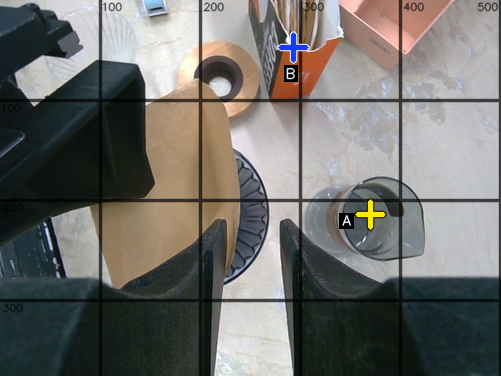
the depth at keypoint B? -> 278 millimeters
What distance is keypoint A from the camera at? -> 378 millimeters
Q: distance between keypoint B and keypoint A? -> 217 millimeters
